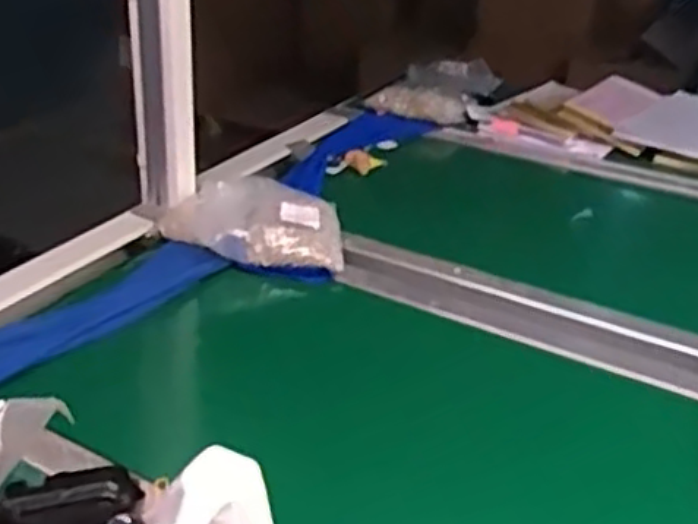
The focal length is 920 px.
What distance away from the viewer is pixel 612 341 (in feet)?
3.408

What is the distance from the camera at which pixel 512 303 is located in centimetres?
109.9

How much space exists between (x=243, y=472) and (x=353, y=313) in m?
0.480

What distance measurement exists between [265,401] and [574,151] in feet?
2.442

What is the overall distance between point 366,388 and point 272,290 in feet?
0.598

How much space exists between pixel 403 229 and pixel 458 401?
1.496 ft

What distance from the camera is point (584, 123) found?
1.543m

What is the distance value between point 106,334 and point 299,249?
10.50 inches

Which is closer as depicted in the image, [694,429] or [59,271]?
[694,429]

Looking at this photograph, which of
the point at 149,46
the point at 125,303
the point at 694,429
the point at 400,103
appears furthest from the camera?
the point at 400,103

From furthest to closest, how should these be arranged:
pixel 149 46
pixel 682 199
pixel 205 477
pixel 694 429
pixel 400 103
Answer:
pixel 400 103 → pixel 682 199 → pixel 149 46 → pixel 694 429 → pixel 205 477

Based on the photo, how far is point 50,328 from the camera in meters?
0.981

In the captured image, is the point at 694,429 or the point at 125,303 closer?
the point at 694,429

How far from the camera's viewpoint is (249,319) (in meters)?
1.114

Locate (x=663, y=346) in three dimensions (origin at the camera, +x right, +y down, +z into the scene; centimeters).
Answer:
(33.4, 8.9, 103.1)

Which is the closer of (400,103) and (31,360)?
(31,360)

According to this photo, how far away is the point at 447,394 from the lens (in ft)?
3.289

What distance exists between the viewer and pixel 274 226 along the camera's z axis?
3.699ft

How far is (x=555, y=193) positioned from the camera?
141.5cm

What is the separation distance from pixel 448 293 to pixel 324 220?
180 millimetres

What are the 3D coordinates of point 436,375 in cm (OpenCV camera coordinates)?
(9.3, 12.3, 102.2)

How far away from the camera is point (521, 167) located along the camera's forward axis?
1.450 meters

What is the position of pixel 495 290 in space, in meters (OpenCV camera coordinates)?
(0.171, 0.033, 1.122)
